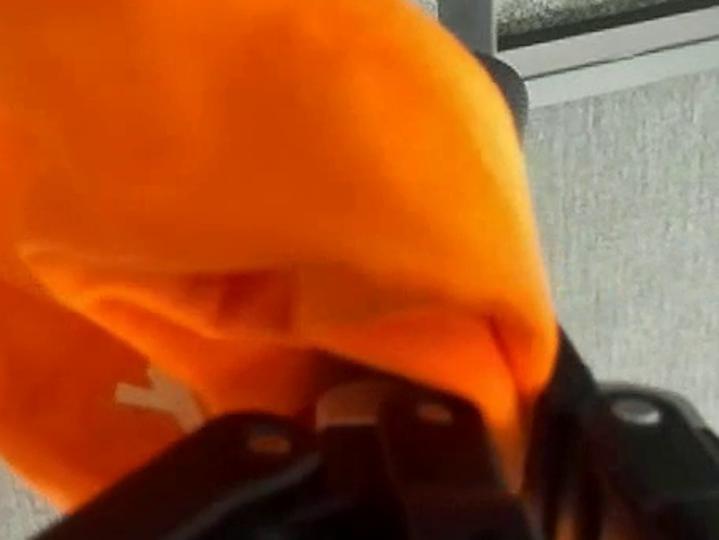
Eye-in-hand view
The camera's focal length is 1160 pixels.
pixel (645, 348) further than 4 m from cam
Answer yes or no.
no
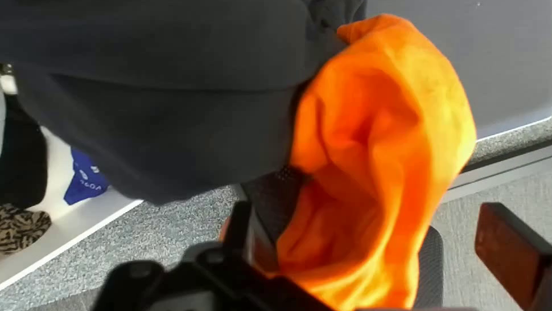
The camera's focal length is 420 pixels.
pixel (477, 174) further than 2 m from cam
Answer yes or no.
no
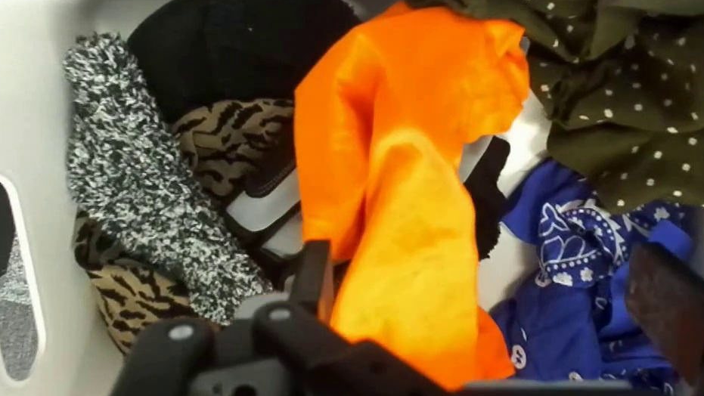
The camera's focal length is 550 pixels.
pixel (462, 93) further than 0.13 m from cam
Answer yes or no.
yes
